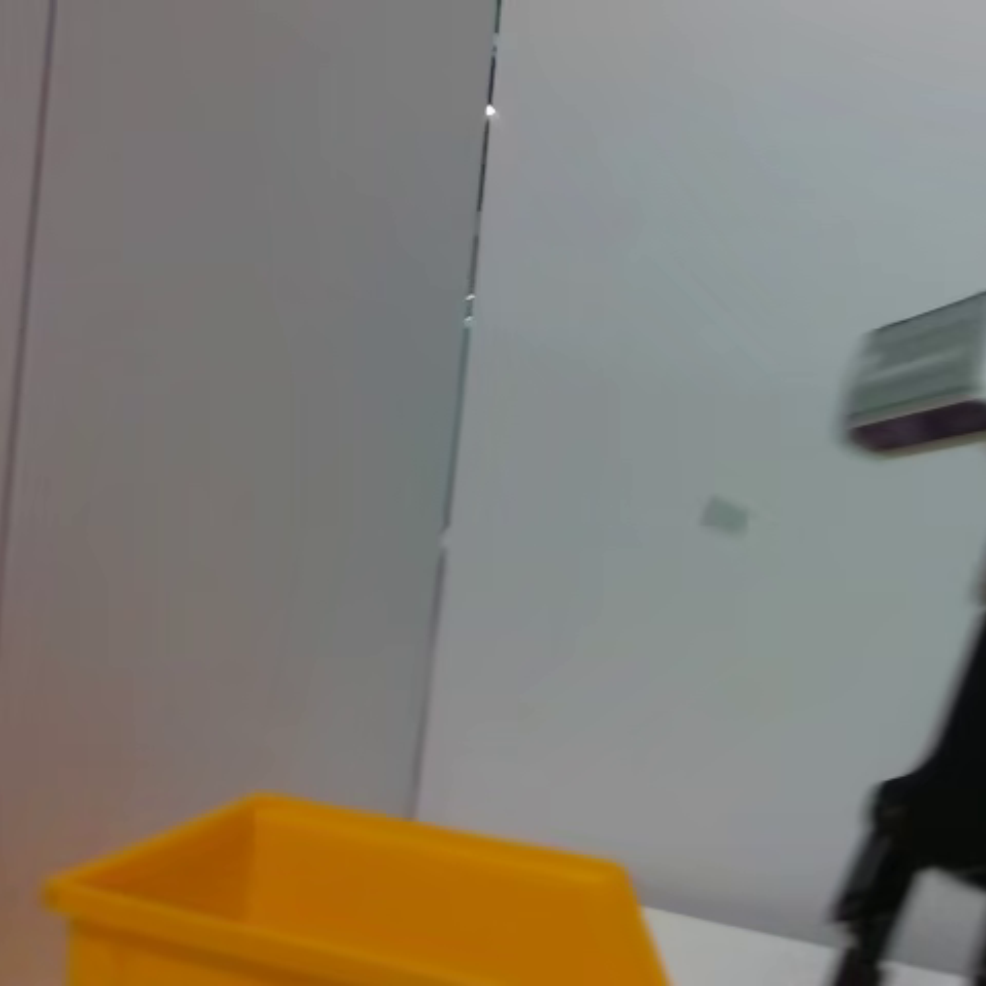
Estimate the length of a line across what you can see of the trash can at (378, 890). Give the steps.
Real size ≈ 22.9 cm
Edges: (44, 890), (631, 890)
Apparent size = 631 - 44 = 587 px
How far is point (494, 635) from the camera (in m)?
0.885
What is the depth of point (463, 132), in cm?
83.4
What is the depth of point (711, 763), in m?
0.849
